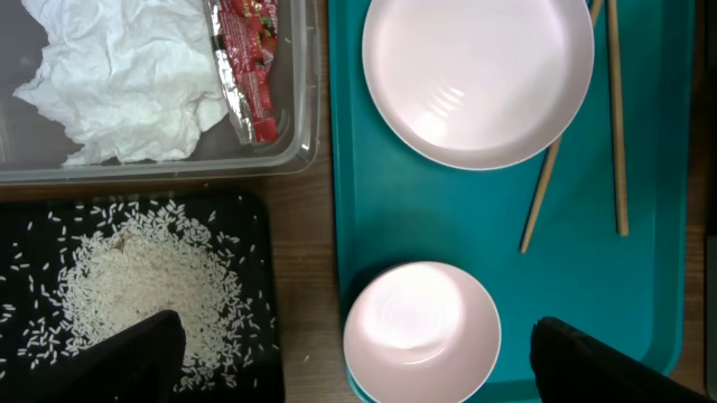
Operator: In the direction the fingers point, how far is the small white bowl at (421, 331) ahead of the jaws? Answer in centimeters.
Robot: 16.4 cm.
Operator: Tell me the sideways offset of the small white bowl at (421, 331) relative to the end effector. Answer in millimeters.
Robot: 54 mm right.
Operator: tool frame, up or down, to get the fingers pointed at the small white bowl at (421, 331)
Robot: Down.
